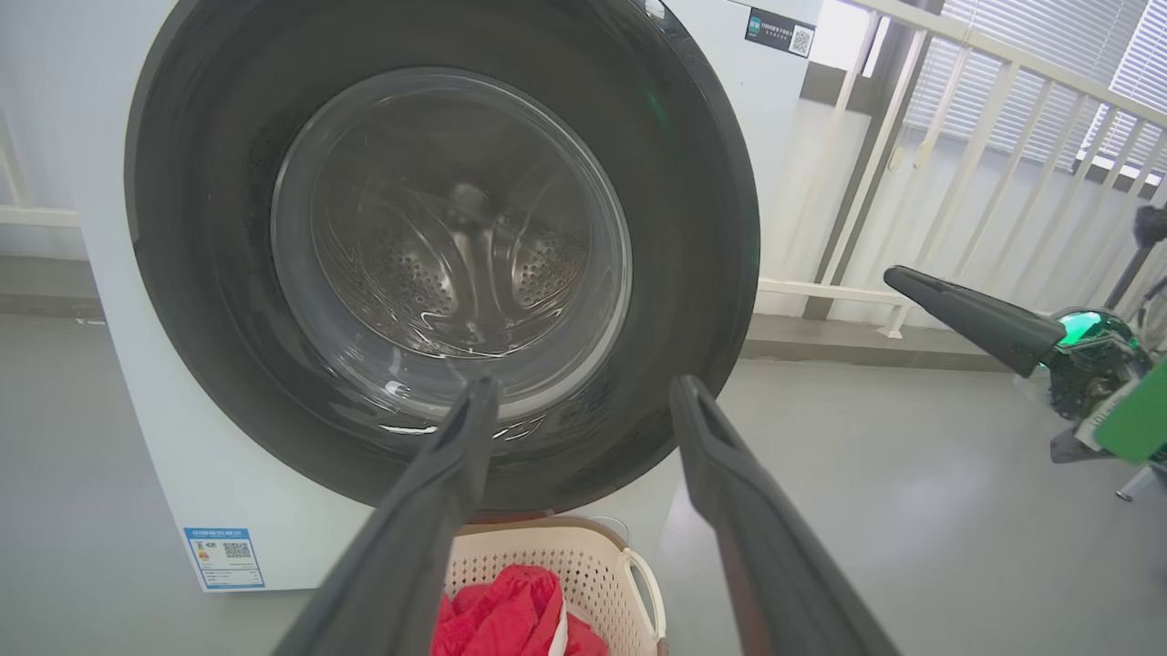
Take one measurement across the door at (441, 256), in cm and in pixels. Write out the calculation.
Physical size ≈ 47.0 cm
Edge pixels: (135, 256), (758, 256)
Apparent size = 758 - 135 = 623 px
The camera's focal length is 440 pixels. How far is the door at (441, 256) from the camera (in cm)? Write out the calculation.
Depth = focal length * physical size / apparent size = 440 * 47.0 / 623 = 33.2 cm
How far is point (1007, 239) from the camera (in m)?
1.58
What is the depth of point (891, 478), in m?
0.94
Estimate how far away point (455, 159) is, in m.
0.38
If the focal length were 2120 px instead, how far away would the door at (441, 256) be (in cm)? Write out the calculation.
Depth = focal length * physical size / apparent size = 2120 * 47.0 / 623 = 159.9 cm
